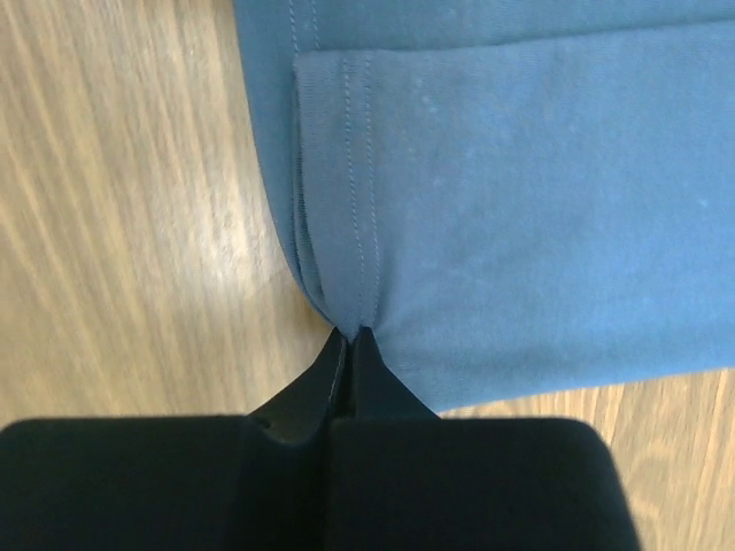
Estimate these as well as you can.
What is the depth value of the point at (x=489, y=88)? Tell me briefly.
It's 131mm away.
Which lies at the greater depth: the point at (x=326, y=377) or the point at (x=182, y=408)? Tell me briefly.
It would be the point at (x=182, y=408).
Range to the point at (x=54, y=211)? Tell me briefly.
It's 135mm away.
From where this photo was taken, how far away is the point at (x=219, y=452)? Tell me briefly.
33mm, roughly.
For this image, determine the depth of the point at (x=107, y=309). Tell me briefly.
It's about 148mm away.
From this vantage point, how far off is the point at (x=342, y=348)? Tell me briefly.
Depth: 124mm.
